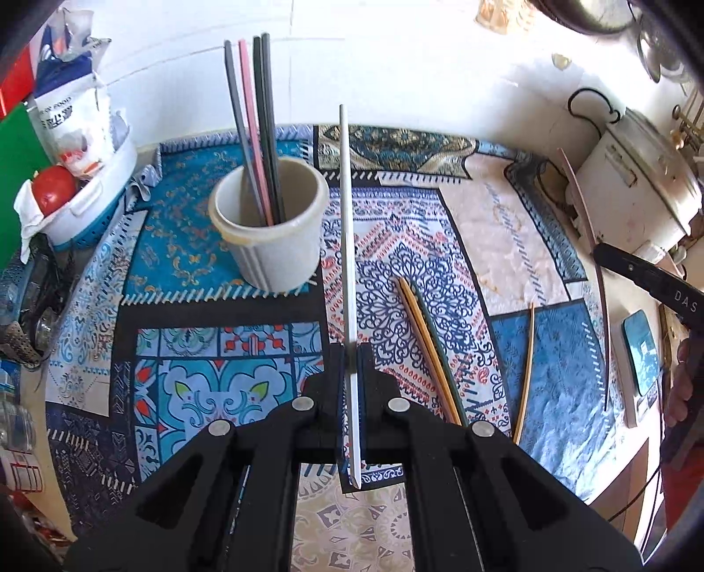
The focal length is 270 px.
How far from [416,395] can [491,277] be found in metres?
0.17

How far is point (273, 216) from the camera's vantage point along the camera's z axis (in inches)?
8.69

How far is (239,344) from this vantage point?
0.22m

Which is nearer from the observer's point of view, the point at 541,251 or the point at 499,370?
the point at 499,370

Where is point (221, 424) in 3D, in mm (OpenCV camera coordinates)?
(-39, 42, 65)

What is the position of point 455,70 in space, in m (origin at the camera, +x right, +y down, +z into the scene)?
(0.138, -0.287, 0.261)

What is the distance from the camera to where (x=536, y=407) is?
22.2cm

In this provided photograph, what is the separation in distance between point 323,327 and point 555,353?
28.1 cm

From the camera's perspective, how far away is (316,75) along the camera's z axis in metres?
0.27

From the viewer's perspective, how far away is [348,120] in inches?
13.02

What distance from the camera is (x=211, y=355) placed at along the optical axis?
0.21m

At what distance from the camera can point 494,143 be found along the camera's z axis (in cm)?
35.0

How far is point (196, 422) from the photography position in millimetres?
182

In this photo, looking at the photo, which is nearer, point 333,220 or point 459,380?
point 459,380

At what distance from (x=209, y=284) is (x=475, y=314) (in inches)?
10.92

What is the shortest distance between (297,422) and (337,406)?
14mm
